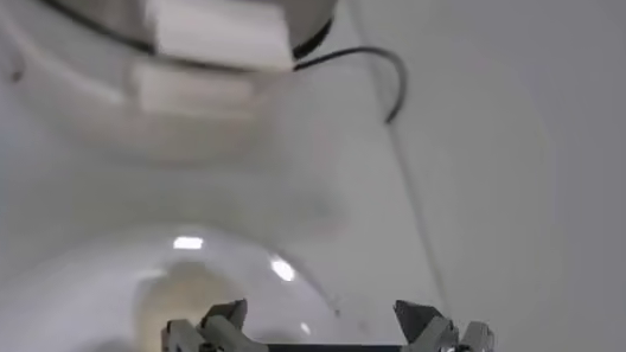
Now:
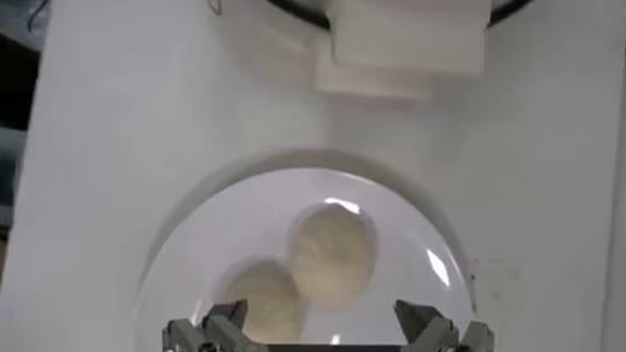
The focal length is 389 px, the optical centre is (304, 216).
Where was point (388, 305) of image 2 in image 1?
hidden
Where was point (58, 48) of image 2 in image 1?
out of view
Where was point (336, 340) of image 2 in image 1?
out of view
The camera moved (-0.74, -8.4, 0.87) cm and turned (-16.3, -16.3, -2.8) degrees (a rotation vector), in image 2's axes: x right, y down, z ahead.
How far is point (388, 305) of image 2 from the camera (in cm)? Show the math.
In image 1: hidden, so can't triangulate
Depth by eye ≈ 35.5 cm
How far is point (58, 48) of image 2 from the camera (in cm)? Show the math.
In image 1: out of view, so can't triangulate
Depth by eye ≈ 34.1 cm
